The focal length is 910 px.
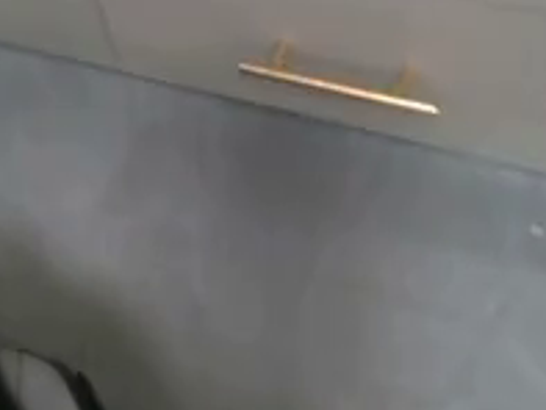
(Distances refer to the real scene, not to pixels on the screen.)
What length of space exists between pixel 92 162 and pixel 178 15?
0.856 ft

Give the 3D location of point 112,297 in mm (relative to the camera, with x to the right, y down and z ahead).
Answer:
(-149, 85, 835)

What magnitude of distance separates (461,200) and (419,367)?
0.154m

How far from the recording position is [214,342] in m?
0.816

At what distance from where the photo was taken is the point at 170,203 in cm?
86.3

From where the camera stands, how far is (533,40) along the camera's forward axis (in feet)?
1.873

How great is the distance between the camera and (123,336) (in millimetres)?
823

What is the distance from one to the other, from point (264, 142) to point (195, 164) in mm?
70

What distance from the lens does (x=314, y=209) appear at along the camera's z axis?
852mm

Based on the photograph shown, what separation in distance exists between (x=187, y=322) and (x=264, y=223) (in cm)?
11.6

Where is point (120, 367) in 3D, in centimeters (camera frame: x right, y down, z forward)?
(-13.8, 14.4, 81.6)

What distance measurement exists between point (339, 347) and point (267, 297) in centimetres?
7.5

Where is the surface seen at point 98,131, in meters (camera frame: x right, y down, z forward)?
(-0.176, -0.073, 0.891)

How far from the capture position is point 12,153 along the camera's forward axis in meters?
0.890

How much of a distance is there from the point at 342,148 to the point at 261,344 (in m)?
0.198

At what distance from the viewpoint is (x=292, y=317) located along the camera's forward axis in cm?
82.0

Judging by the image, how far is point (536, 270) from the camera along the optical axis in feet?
2.700

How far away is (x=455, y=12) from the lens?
564 millimetres
